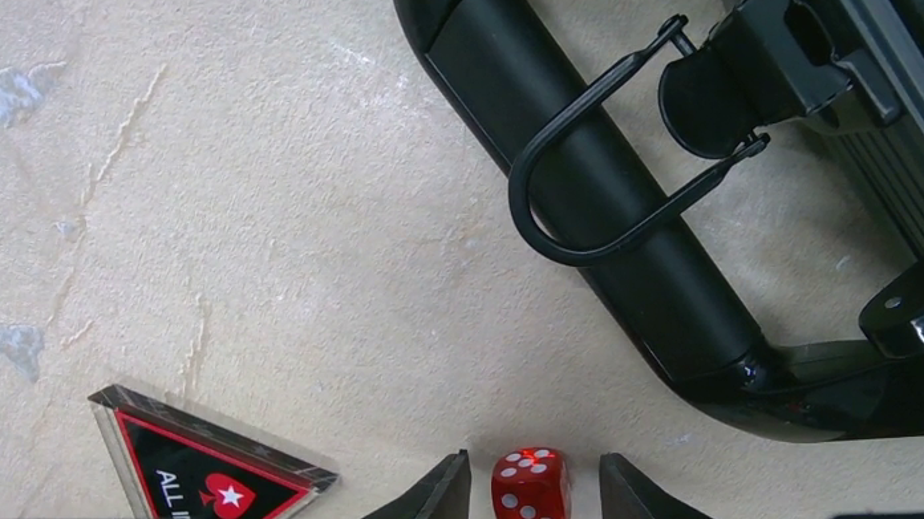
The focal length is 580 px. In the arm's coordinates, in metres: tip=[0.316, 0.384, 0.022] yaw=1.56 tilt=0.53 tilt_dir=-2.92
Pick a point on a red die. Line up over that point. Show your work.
Red die: pixel (531, 477)
Spot straight below the gripper: (534, 460)
Error right in the picture ≈ 0.000 m
Error up in the picture ≈ -0.002 m
Picture right, in the arm's axes = (cos(yaw), sin(yaw)) = (cos(1.56), sin(1.56)) = (0.011, 1.000)
Picture up, in the arm's axes = (-sin(yaw), cos(yaw)) = (-1.000, 0.011)
Move = error right × picture right + error up × picture up = 0.000 × (0.011, 1.000) + (-0.002) × (-1.000, 0.011) = (0.002, 0.000) m
New position = tip + move = (0.316, 0.384) + (0.002, 0.000) = (0.318, 0.384) m
Distance to move = √(0.002² + 0.000²) = 0.002 m
Lined up before the move (within 0.02 m)? 0.002 < 0.02, so yes
